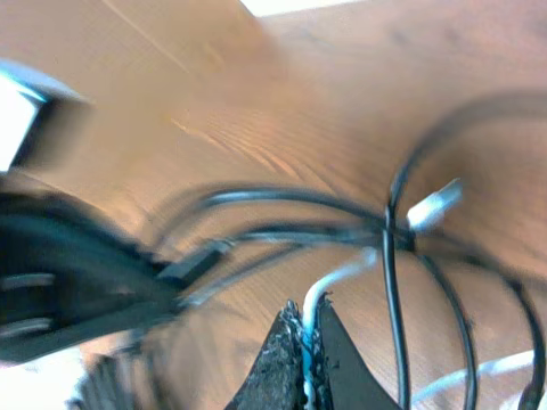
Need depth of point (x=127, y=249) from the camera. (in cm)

It's roughly 17.9cm from the lens.

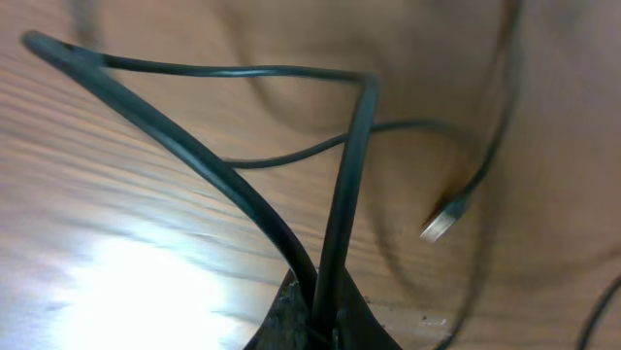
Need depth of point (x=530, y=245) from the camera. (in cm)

It's roughly 20.7cm from the lens.

